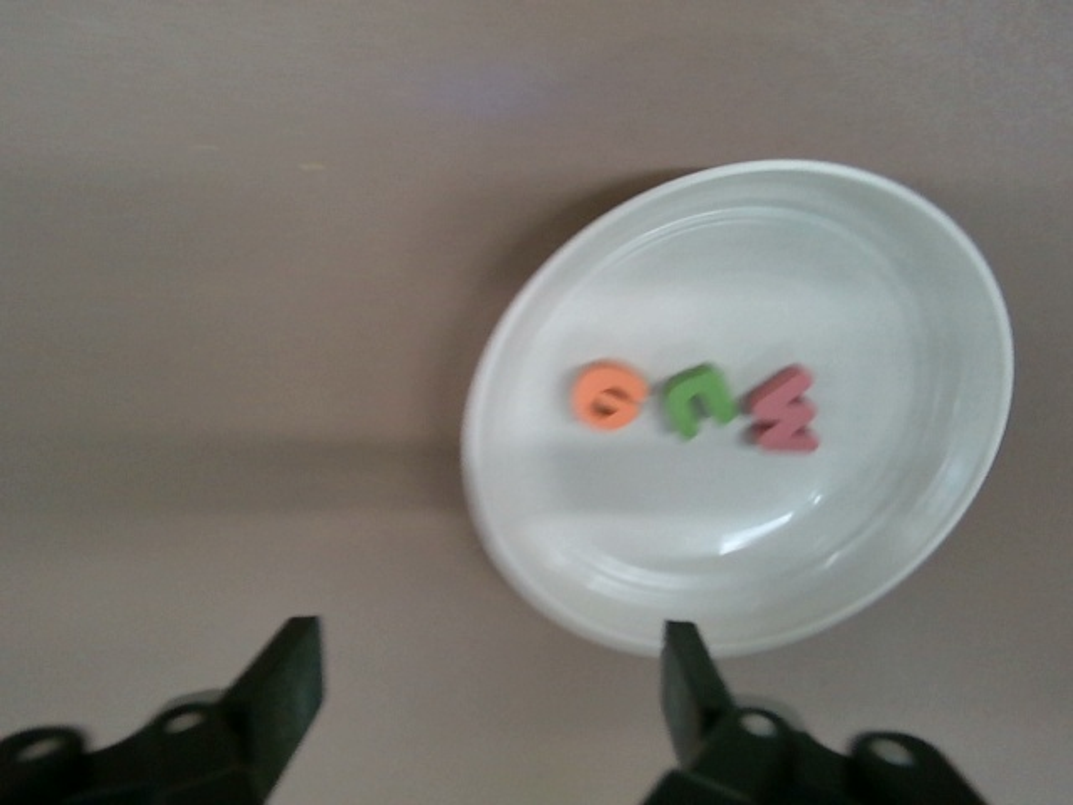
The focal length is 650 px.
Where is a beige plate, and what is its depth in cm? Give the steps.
Position in the image: (939, 254)
Edge pixels: (482, 537), (995, 280)
Apparent size = √((995 − 482)² + (537 − 280)²) = 574 px
Real size ≈ 19.9 cm
Depth = focal length × real size / apparent size = 650 × 19.9 / 574 = 22.5 cm
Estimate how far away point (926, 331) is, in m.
0.235
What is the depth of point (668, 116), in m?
0.211
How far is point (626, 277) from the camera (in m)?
0.224
